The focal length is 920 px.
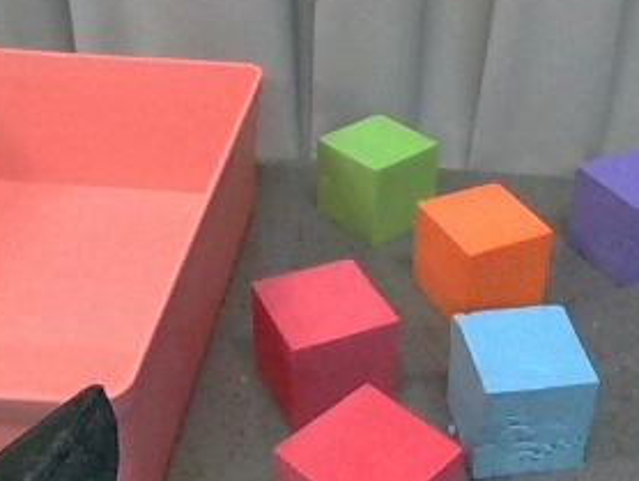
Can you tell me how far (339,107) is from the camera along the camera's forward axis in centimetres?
69.8

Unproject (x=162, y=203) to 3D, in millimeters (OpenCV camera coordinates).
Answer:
(-112, -26, 677)

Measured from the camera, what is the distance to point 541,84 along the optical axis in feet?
2.19

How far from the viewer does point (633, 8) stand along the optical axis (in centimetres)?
64.1

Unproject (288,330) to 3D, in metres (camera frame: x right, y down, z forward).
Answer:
(-0.015, 0.045, 0.459)

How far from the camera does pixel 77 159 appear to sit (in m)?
0.68

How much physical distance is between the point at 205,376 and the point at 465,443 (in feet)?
0.50

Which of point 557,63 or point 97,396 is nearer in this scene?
point 97,396

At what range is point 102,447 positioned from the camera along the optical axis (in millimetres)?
97

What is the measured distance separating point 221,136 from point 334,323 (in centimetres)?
23.9

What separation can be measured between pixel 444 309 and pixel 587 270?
0.12 m

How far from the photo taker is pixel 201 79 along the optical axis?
0.64m

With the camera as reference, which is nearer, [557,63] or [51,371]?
[51,371]

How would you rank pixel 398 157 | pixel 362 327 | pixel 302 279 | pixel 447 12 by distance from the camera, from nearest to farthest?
pixel 362 327, pixel 302 279, pixel 398 157, pixel 447 12

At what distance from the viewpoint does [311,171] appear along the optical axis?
727mm

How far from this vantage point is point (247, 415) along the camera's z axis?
495 mm

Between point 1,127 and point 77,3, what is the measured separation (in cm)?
10.7

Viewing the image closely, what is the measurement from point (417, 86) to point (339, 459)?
14.79 inches

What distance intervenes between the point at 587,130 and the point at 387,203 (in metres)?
0.18

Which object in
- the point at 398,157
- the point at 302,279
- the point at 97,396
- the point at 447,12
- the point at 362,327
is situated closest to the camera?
the point at 97,396

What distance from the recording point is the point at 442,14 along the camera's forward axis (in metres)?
0.67

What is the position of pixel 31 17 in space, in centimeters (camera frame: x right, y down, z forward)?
(-21.5, -16.8, 71.4)

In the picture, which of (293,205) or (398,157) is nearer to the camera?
(398,157)
